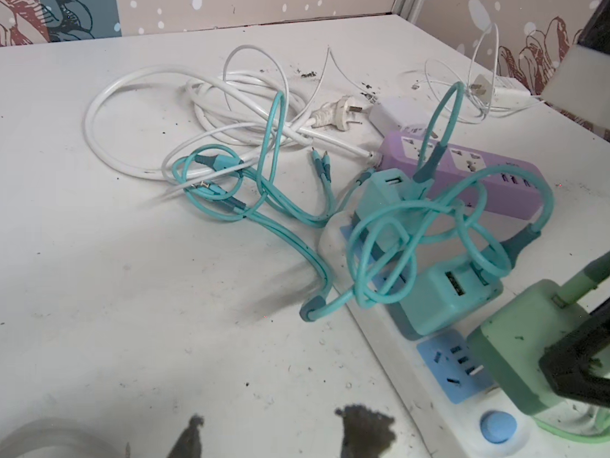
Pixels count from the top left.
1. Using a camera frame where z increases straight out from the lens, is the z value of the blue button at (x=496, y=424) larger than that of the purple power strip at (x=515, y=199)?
No.
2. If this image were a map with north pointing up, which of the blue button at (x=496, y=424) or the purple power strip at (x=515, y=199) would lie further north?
The purple power strip.
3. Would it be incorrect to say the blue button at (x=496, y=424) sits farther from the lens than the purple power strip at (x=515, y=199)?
Yes.
